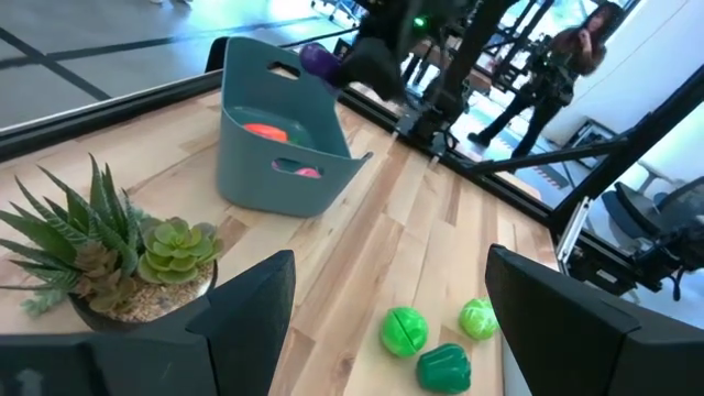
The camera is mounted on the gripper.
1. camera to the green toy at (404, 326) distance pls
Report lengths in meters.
0.368 meters.
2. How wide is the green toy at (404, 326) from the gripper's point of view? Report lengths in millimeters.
49 millimeters.
